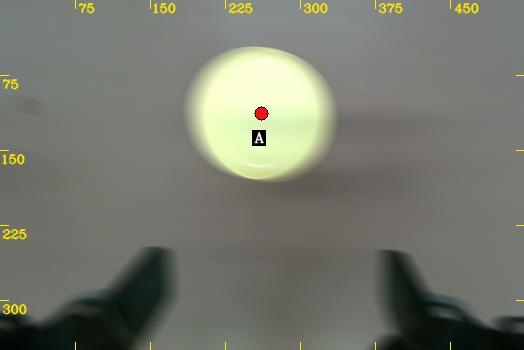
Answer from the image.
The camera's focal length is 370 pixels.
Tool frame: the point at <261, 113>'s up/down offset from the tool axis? Shift 0.035 m up to line up.
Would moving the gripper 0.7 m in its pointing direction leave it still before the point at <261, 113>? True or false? False.
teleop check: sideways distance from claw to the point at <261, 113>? It comes to 0.046 m left.
